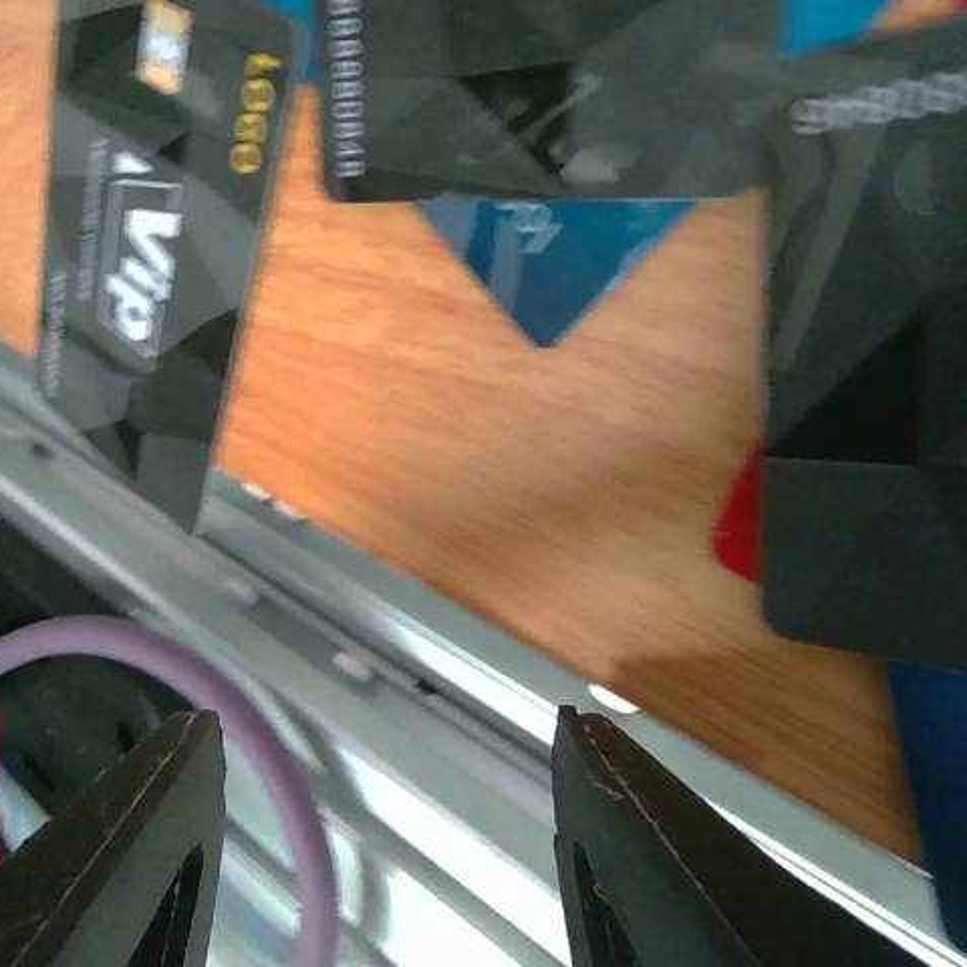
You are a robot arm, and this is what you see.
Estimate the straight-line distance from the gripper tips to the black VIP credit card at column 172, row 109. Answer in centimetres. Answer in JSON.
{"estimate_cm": 9.6}
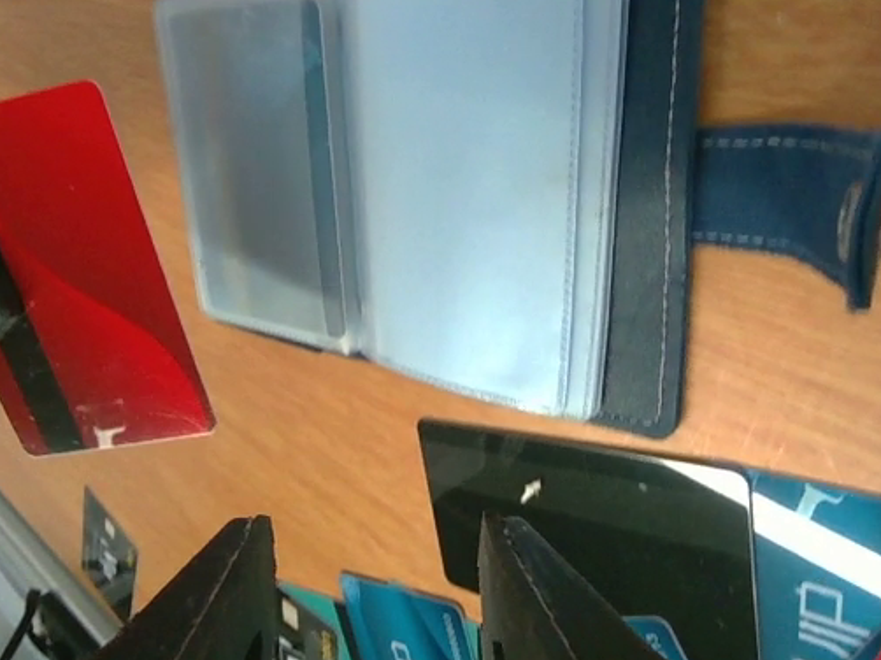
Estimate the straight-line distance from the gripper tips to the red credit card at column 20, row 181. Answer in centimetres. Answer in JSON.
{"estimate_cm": 11.2}
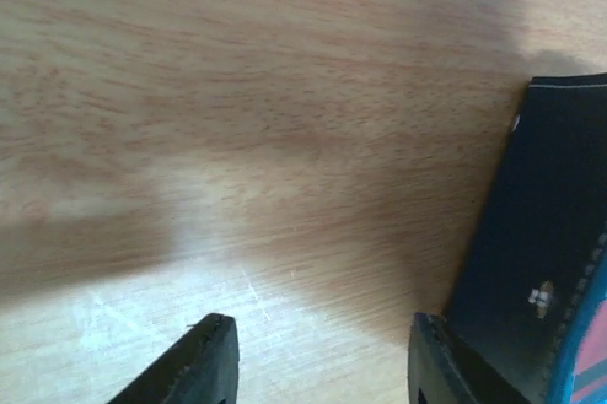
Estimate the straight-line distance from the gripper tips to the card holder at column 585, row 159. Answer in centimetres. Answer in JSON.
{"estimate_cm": 8.3}
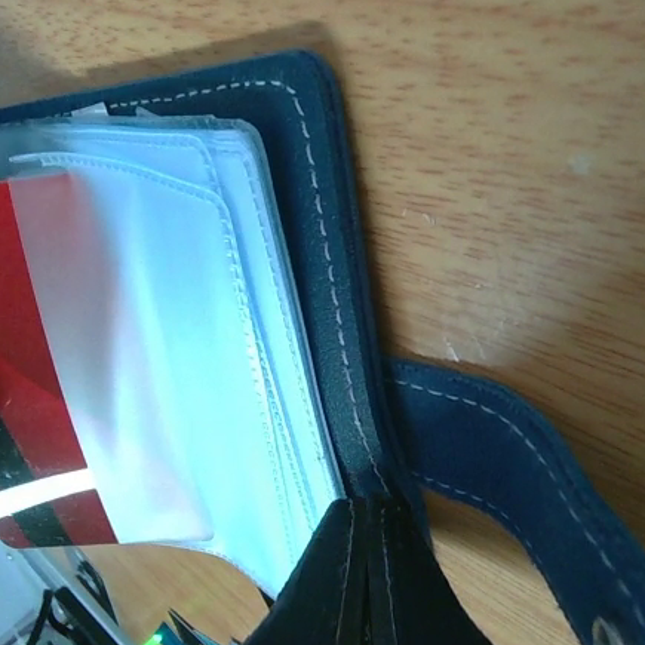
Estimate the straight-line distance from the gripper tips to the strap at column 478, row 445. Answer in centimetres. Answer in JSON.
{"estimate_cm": 3.1}
